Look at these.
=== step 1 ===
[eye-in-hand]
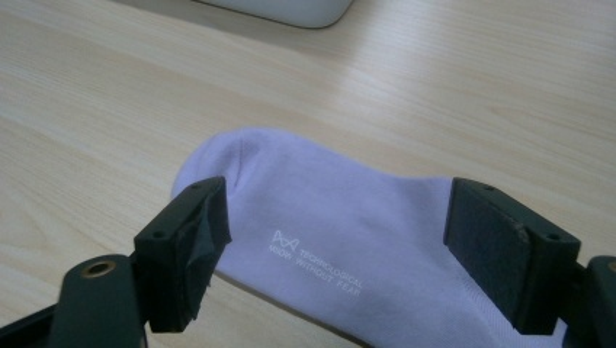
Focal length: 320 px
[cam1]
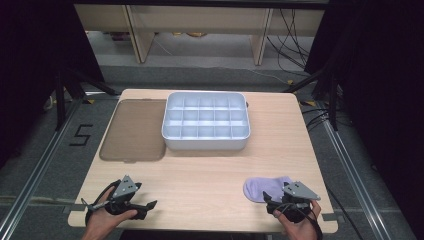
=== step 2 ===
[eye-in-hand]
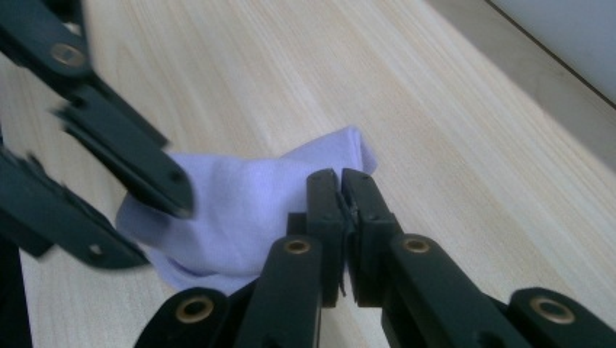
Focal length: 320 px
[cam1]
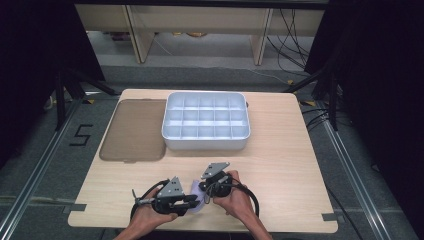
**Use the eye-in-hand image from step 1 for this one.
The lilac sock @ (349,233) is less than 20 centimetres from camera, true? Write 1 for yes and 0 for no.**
1

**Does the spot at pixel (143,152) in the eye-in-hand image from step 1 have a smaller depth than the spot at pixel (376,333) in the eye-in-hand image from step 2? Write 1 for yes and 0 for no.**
0

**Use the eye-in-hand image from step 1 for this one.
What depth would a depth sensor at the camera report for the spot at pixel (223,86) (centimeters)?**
21.3 centimetres.

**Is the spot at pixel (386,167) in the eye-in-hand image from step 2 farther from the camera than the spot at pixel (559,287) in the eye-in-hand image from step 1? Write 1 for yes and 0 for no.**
1

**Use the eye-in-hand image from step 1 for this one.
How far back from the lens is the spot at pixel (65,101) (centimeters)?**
20.0 centimetres.

